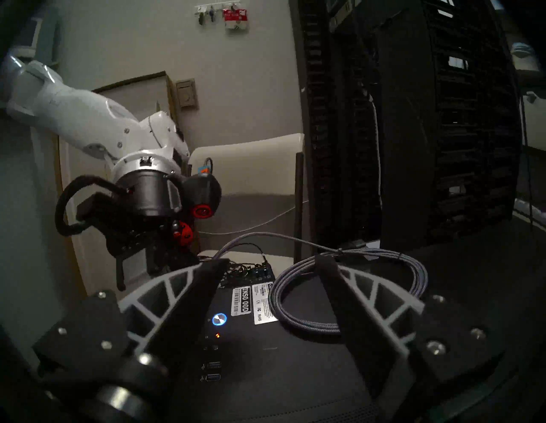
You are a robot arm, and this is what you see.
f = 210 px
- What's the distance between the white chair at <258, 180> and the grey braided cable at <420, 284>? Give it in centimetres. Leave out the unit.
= 61.6
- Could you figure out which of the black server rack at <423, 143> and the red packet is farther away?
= red packet
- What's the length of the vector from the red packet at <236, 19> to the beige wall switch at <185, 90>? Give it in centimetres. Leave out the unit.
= 39.8
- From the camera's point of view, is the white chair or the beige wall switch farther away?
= beige wall switch
